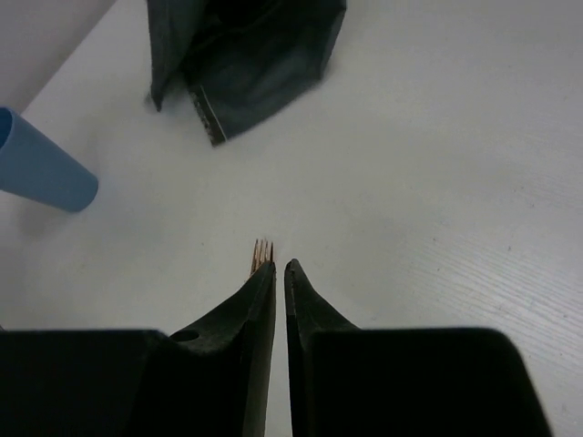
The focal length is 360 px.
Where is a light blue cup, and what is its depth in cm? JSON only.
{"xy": [41, 174], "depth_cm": 40.0}
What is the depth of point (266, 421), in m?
0.084
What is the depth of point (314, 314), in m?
0.088
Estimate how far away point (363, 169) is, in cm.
36.5
